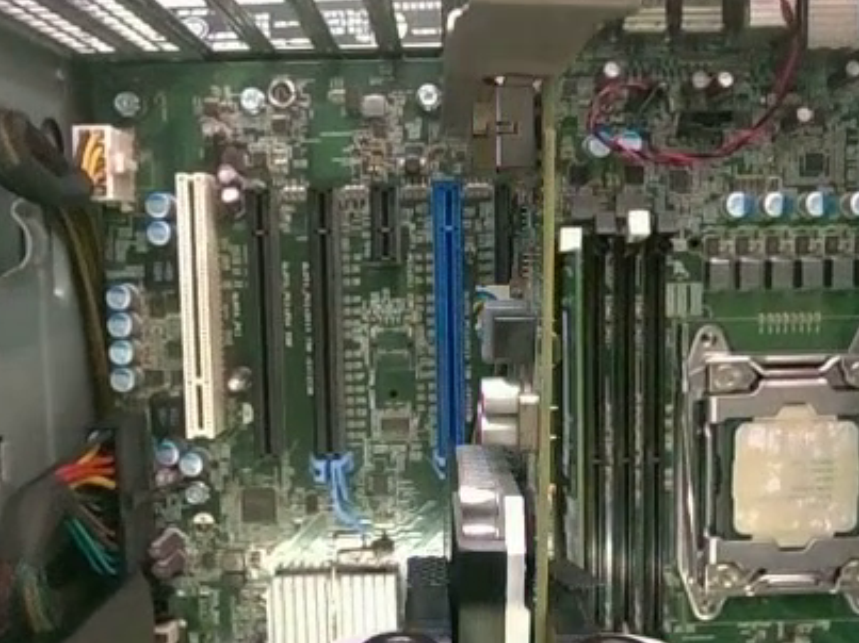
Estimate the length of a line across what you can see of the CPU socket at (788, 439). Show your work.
True size: about 8.3 cm
Edges: (786, 354), (793, 592)
Size in pixels = sqrt((793 - 786)^2 + (592 - 354)^2) = 238 px
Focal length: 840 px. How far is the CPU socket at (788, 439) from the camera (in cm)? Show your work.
Distance from the camera = focal length * true size / size in pixels = 840 * 8.3 / 238 = 29.3 cm
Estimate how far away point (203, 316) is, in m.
0.273
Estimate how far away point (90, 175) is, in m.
0.247
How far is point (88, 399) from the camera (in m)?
0.284
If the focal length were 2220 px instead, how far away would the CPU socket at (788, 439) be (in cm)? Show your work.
Distance from the camera = focal length * true size / size in pixels = 2220 * 8.3 / 238 = 77.4 cm
